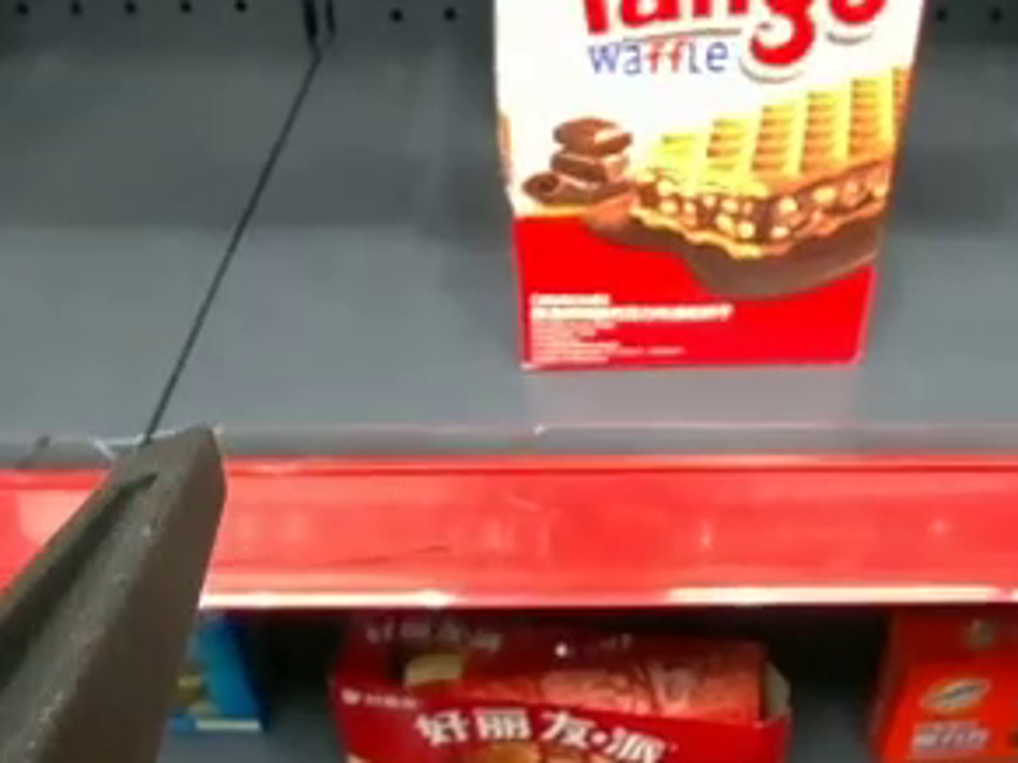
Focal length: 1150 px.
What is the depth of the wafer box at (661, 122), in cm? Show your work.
Real size ≈ 10.2 cm
Edge pixels: (498, 122), (904, 122)
Apparent size = 904 − 498 = 406 px
Distance = focal length × real size / apparent size = 1150 × 10.2 / 406 = 28.9 cm
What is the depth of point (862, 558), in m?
0.319
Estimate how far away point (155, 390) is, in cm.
32.4
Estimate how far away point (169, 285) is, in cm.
36.7
